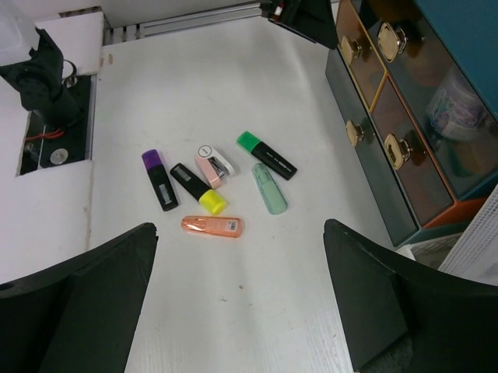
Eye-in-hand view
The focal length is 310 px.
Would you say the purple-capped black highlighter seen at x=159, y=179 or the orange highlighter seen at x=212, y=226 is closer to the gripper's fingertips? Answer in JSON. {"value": "orange highlighter"}
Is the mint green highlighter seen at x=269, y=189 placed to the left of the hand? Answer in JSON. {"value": false}
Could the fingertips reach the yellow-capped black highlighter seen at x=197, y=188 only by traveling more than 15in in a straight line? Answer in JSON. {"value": false}
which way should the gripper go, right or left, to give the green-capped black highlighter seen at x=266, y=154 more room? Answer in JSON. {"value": "left"}
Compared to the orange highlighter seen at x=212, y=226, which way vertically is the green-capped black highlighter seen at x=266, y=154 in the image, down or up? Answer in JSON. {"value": "up"}
